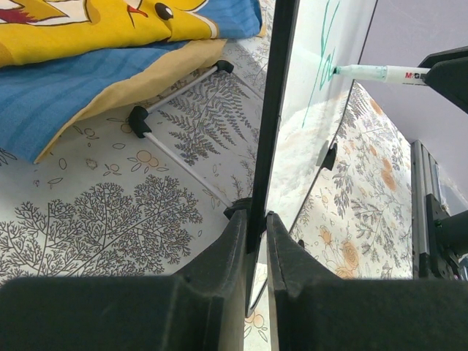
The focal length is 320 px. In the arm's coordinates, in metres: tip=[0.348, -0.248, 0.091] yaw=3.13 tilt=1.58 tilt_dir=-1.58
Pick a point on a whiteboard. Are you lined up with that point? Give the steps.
Whiteboard: pixel (322, 27)
Going straight down, the gripper lands at: (258, 218)
Error right in the image ≈ -0.024 m (as if seen from straight overhead; perspective puts the point's pixel right of the landing spot)
Error up in the image ≈ 0.045 m
Image right, in the arm's axes = (cos(yaw), sin(yaw)) = (cos(3.13), sin(3.13)) = (-1.000, 0.012)
Image up, in the arm's axes = (-sin(yaw), cos(yaw)) = (-0.012, -1.000)
Move = error right × image right + error up × image up = -0.024 × (-1.000, 0.012) + 0.045 × (-0.012, -1.000) = (0.023, -0.045) m
New position = tip + move = (0.348, -0.248) + (0.023, -0.045) = (0.371, -0.293) m
Length of the move = √(0.023² + (-0.045)²) = 0.051 m
Lined up (within 0.02 m)? 0.051 ≥ 0.02, so no
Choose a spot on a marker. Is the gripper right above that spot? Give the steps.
Marker: pixel (398, 74)
Going straight down, the gripper lands at: (258, 218)
Error right in the image ≈ 0.049 m
Error up in the image ≈ 0.085 m
Image right, in the arm's axes = (cos(yaw), sin(yaw)) = (cos(3.13), sin(3.13)) = (-1.000, 0.012)
Image up, in the arm's axes = (-sin(yaw), cos(yaw)) = (-0.012, -1.000)
Move = error right × image right + error up × image up = 0.049 × (-1.000, 0.012) + 0.085 × (-0.012, -1.000) = (-0.050, -0.084) m
New position = tip + move = (0.348, -0.248) + (-0.050, -0.084) = (0.298, -0.332) m
Length of the move = √((-0.050)² + (-0.084)²) = 0.098 m
Lined up (within 0.02 m)? 0.098 ≥ 0.02, so no
